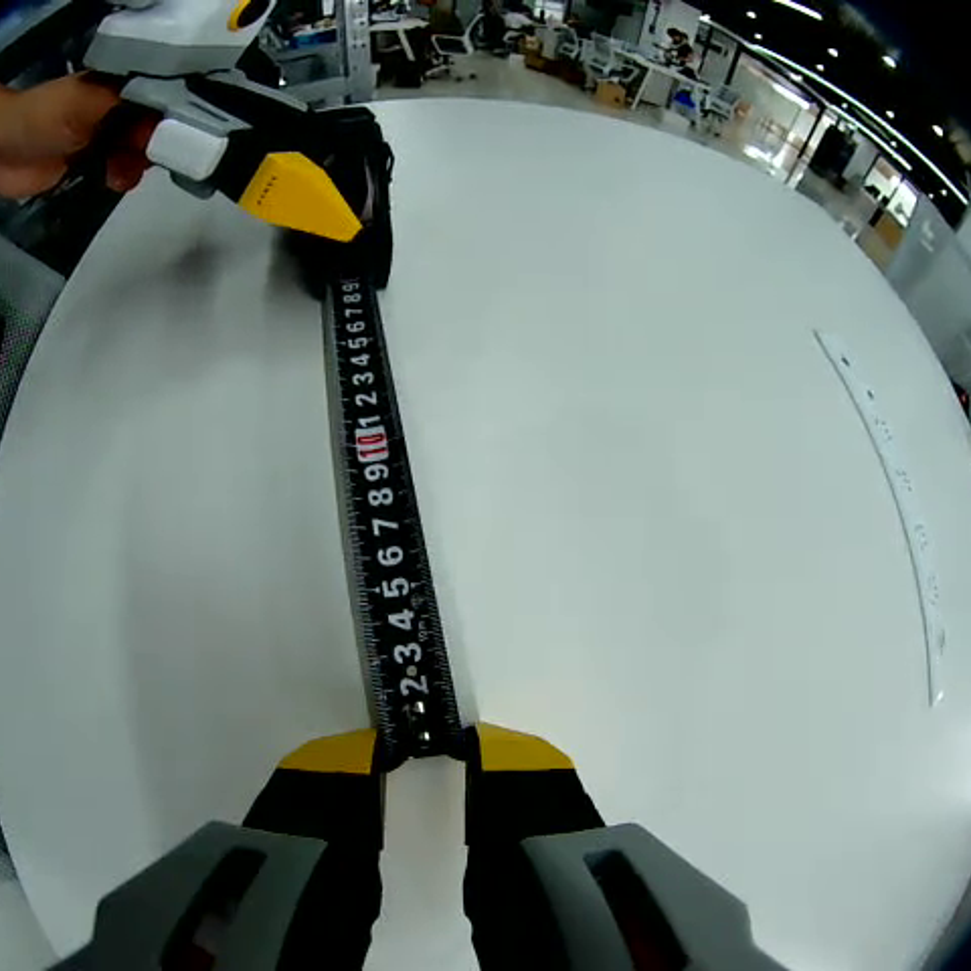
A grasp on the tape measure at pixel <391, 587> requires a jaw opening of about 2.3 centimetres.
